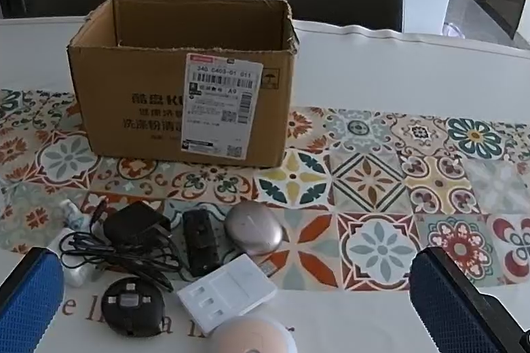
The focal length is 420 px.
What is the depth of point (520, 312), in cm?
31.9
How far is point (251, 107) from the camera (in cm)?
43.2
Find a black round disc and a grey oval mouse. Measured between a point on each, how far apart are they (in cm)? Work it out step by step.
Black round disc: pixel (132, 305), depth ≈ 31.7 cm
Grey oval mouse: pixel (254, 227), depth ≈ 38.4 cm
Gap in the image plane ≈ 11.6 cm
Depth gap = 38.4 − 31.7 = 6.7 cm
Total distance = √(gap in the image plane² + depth gap²) = √(11.6² + 6.7²) = 13.4 cm
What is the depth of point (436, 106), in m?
0.595
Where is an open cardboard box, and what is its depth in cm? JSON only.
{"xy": [186, 98], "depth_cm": 43.2}
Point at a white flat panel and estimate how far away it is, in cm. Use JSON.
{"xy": [227, 292], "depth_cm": 34.2}
